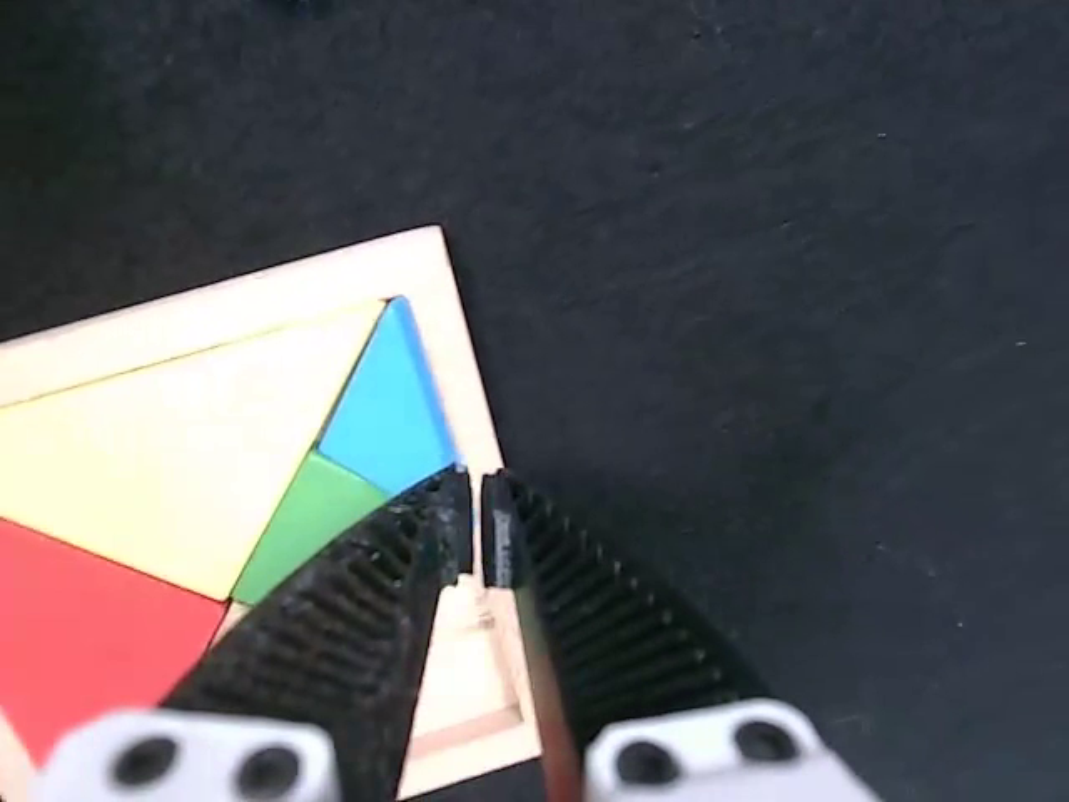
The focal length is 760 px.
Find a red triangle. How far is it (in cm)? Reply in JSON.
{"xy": [97, 635], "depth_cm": 15.6}
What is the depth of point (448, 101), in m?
0.149
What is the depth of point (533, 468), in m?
0.170
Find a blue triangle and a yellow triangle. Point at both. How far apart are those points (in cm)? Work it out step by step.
Blue triangle: pixel (388, 433), depth: about 15.6 cm
Yellow triangle: pixel (157, 466), depth: about 14.9 cm
Gap across the image: about 4.4 cm
Depth gap = 15.6 - 14.9 = 0.7 cm
Total distance = sqrt(gap across the image^2 + depth gap^2) = sqrt(4.4^2 + 0.7^2) = 4.5 cm
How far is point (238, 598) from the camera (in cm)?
15.9
